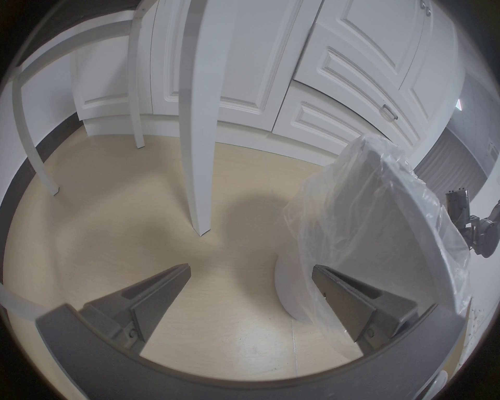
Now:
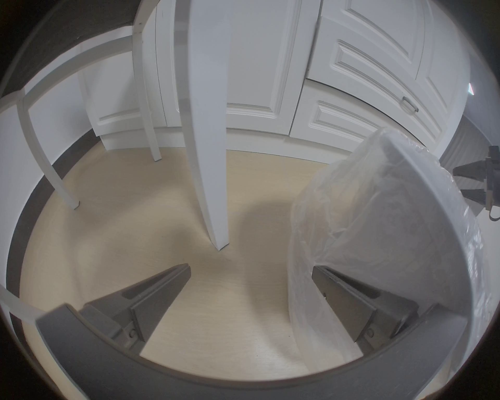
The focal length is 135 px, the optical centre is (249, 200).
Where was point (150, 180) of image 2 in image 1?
[133, 167]
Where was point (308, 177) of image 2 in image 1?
[287, 172]
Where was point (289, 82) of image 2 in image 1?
[277, 81]
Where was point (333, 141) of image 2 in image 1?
[313, 140]
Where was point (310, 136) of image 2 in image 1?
[291, 134]
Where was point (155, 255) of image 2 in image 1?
[137, 241]
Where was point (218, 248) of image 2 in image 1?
[200, 233]
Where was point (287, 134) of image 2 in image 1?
[270, 131]
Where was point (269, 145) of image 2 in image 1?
[252, 140]
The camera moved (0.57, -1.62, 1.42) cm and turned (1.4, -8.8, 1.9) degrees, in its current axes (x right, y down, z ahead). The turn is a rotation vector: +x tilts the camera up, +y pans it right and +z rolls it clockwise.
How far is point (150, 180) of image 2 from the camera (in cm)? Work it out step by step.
Match in image 1: (133, 167)
Lens distortion: too large to triangulate
Depth by eye: about 33.1 cm
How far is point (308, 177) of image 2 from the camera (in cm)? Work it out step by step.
Match in image 1: (287, 172)
Lens distortion: small
With the camera's turn undone = (287, 172) rotated by (-1.4, 8.8, -1.9) degrees = (309, 172)
Disparity in y = 172 - 177 = -5 px, too small to triangulate
Depth by eye: about 41.3 cm
